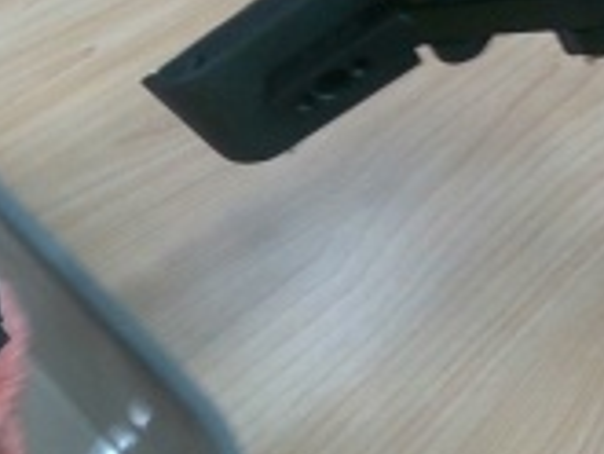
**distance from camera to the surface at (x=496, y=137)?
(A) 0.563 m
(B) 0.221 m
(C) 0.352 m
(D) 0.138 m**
C

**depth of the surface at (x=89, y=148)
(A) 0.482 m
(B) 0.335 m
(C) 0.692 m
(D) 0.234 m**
B

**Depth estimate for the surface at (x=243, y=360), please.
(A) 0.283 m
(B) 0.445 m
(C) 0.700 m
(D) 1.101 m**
A

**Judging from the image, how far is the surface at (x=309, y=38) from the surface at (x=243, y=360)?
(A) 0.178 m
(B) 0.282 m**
A

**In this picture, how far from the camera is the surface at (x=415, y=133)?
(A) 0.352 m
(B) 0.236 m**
A

